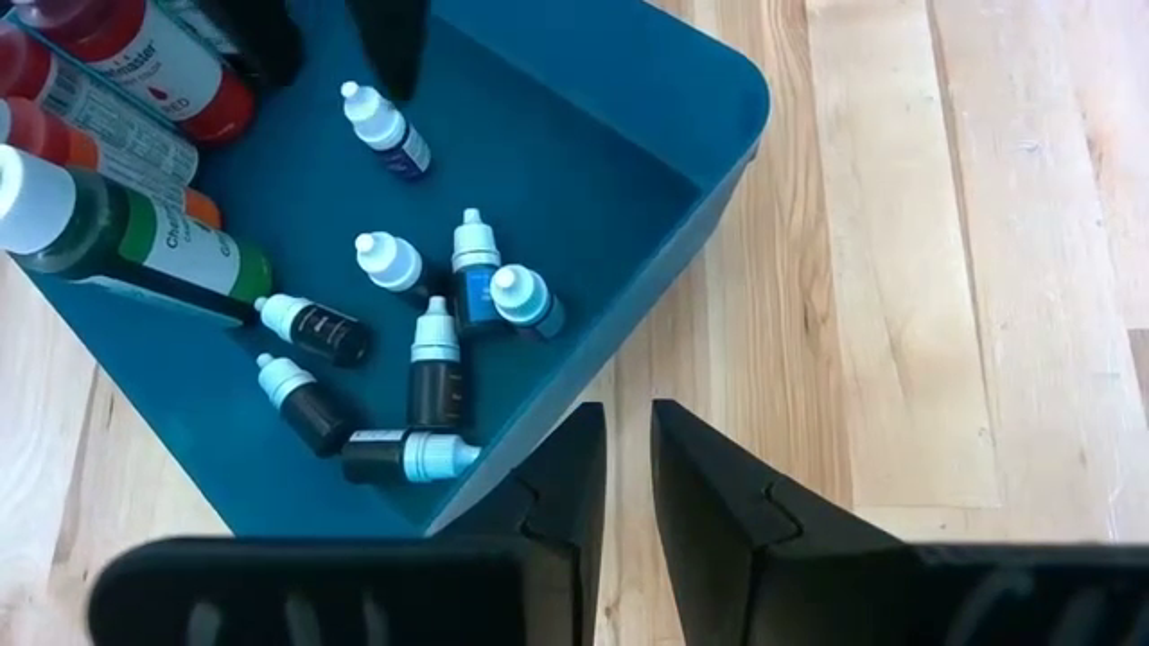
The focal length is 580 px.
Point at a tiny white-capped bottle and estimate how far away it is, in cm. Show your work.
Pixel: (385, 131)
Edge pixels: (341, 87), (426, 172)
Size in pixels = √((426 − 341)² + (172 − 87)²) = 120 px
True size ≈ 4.7 cm
Depth = focal length × true size ÷ size in pixels = 580 × 4.7 ÷ 120 = 22.7 cm
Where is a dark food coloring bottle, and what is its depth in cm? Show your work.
Pixel: (437, 397)
Edge pixels: (436, 296), (436, 427)
Size in pixels = 427 − 296 = 131 px
True size ≈ 4.8 cm
Depth = focal length × true size ÷ size in pixels = 580 × 4.8 ÷ 131 = 21.3 cm
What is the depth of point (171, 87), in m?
0.229
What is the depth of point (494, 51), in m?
0.250
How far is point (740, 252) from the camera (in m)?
0.213
